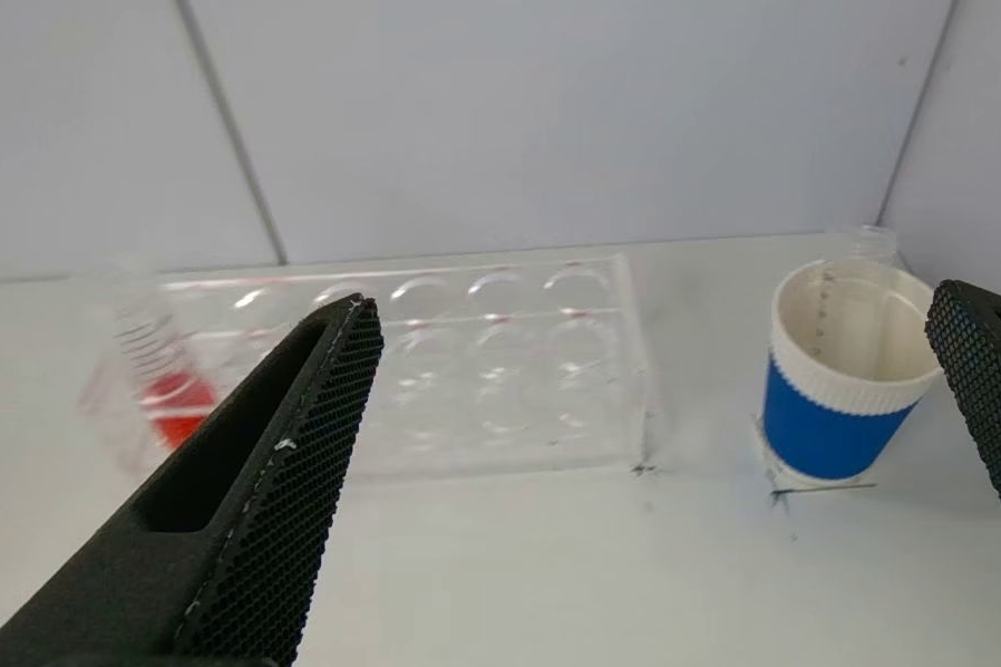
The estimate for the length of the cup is 10.6 cm.
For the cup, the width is 6.6 cm.
